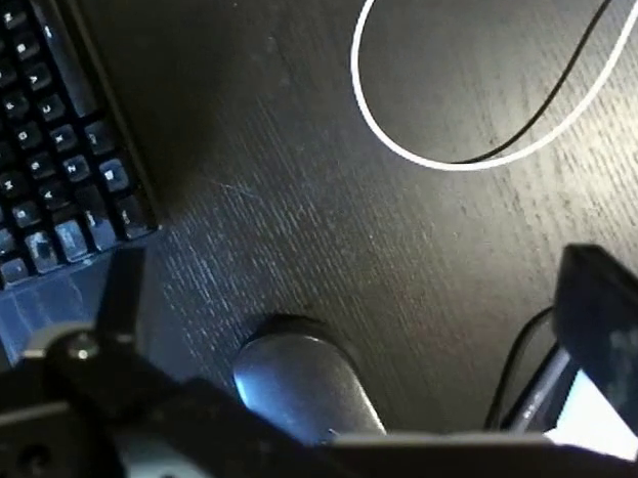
the spot at pixel [499, 375] depth value ... 483 millimeters
the spot at pixel [280, 117] depth value ... 456 millimeters
the spot at pixel [443, 271] depth value ... 472 millimeters
the spot at pixel [564, 197] depth value ... 465 millimeters
the spot at pixel [301, 307] depth value ... 475 millimeters
the spot at pixel [595, 170] depth value ... 463 millimeters
